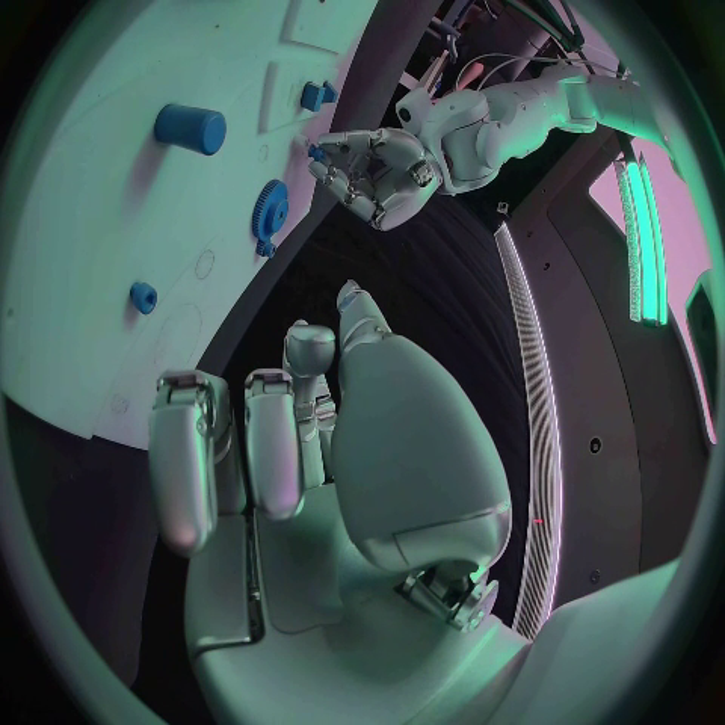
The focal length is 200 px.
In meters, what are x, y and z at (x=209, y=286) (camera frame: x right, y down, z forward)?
(-0.145, -0.060, 0.164)

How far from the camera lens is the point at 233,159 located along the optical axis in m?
0.112

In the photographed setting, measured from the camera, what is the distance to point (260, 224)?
190 mm

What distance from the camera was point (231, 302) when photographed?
8.82 inches

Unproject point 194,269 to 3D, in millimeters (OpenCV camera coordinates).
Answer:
(-138, -62, 132)

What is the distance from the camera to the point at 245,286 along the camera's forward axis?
24.1cm

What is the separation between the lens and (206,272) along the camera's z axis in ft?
0.494

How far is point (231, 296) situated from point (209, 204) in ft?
0.378

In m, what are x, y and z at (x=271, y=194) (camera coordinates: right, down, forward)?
(-0.093, -0.145, 0.179)

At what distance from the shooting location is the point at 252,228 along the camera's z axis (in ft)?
0.627

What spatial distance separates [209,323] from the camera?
19.0cm

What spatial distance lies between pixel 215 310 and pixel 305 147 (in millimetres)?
202

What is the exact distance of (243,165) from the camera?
128mm

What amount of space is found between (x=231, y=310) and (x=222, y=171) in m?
0.157

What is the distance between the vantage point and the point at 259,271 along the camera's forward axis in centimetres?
27.7
